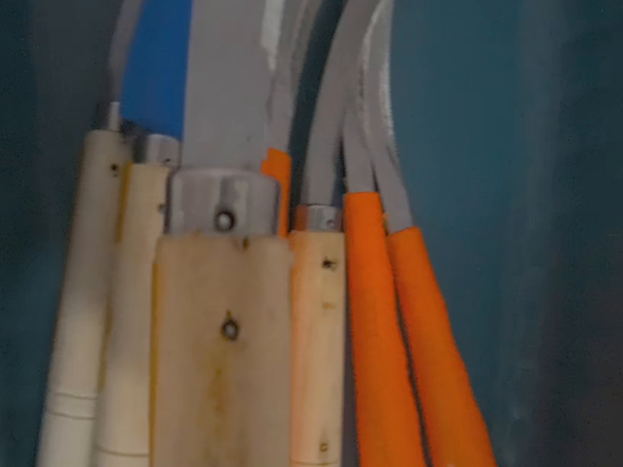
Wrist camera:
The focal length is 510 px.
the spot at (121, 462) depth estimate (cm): 13
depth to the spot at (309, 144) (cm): 20
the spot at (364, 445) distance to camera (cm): 21
